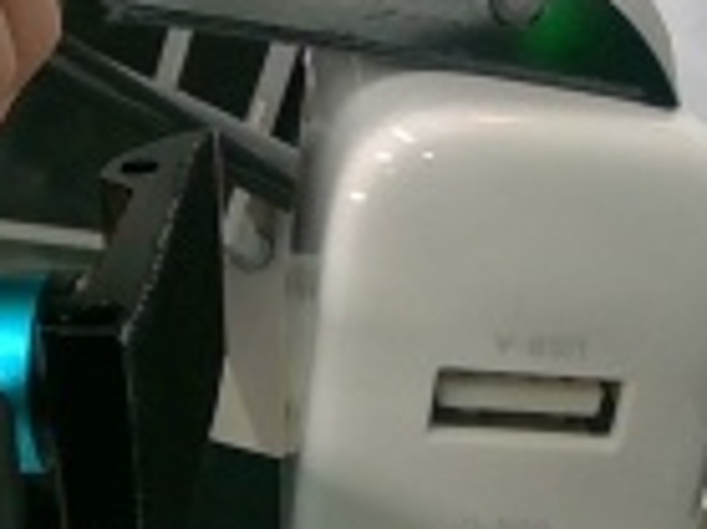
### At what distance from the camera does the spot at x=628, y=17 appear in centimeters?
6.0 centimetres

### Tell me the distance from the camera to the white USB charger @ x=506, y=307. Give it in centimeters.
5.9 centimetres

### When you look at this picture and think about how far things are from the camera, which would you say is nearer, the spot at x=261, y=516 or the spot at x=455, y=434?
the spot at x=455, y=434

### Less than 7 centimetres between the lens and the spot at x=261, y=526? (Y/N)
N

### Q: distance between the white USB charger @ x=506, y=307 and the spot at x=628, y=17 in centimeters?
1.7 centimetres

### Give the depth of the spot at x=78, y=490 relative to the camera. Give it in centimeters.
8.3 centimetres

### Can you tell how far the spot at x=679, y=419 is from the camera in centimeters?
6.3 centimetres

